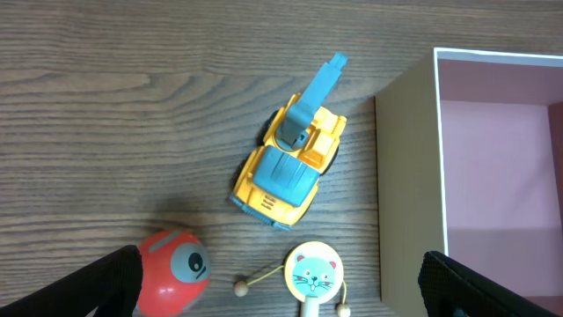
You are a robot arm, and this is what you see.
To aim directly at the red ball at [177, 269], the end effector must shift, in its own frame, down.
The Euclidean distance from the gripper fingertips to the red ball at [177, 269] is 4.7 in.
